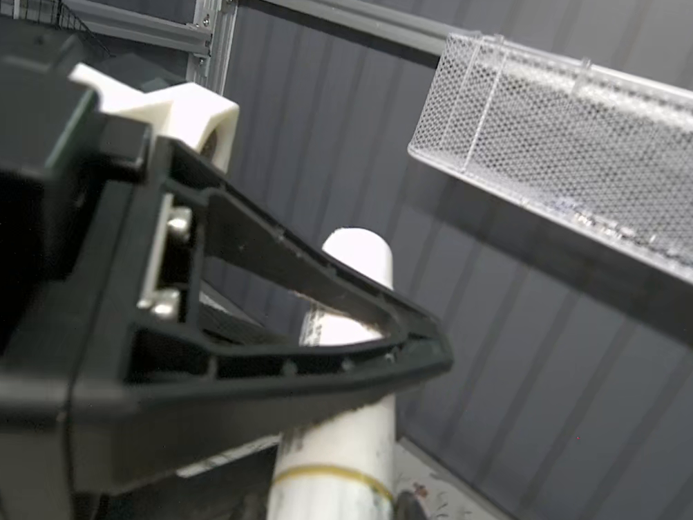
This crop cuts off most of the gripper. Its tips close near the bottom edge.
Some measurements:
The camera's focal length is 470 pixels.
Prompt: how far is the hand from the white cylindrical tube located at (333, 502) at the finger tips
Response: 1.5 centimetres

